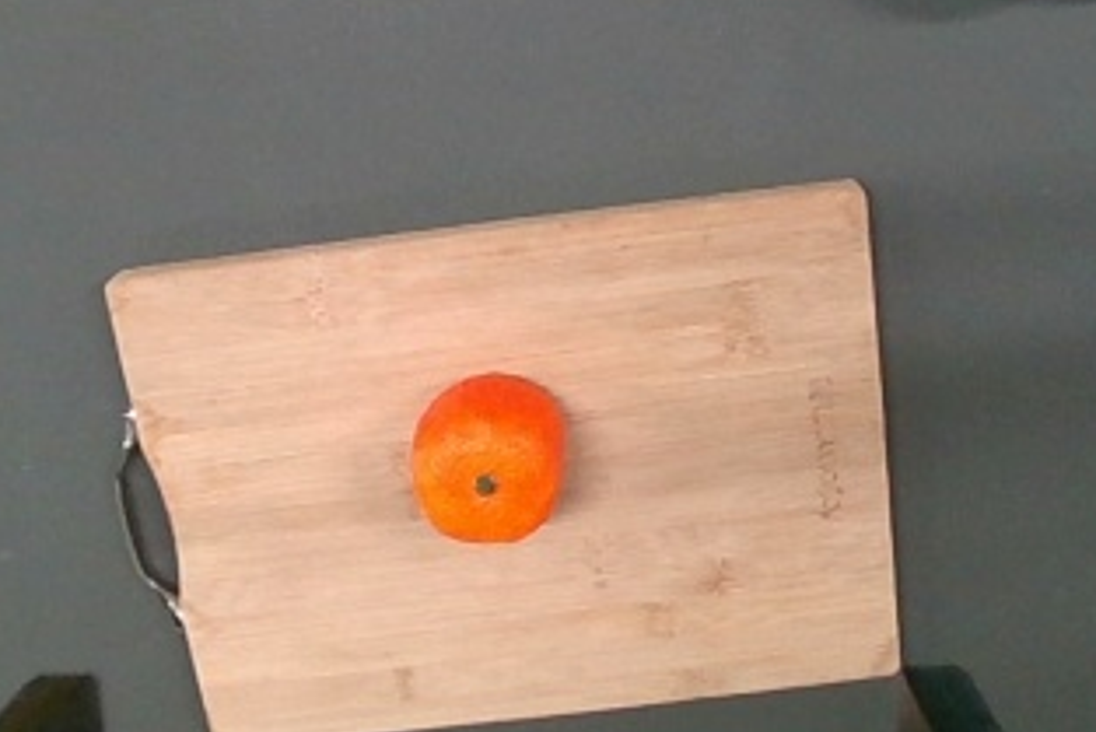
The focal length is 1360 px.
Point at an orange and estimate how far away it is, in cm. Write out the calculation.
Pixel: (491, 432)
Edge pixels: (488, 373), (488, 541)
Span in pixels = 541 - 373 = 168 px
True span ≈ 7.1 cm
Depth = focal length * true span / span in pixels = 1360 * 7.1 / 168 = 57.5 cm
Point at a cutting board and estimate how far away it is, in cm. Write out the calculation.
Pixel: (709, 562)
Edge pixels: (169, 512), (882, 426)
Span in pixels = sqrt((882 - 169)^2 + (512 - 426)^2) = 718 px
True span ≈ 32.4 cm
Depth = focal length * true span / span in pixels = 1360 * 32.4 / 718 = 61.4 cm
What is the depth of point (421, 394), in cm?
60.0
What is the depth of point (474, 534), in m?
0.56
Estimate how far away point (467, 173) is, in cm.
58.8
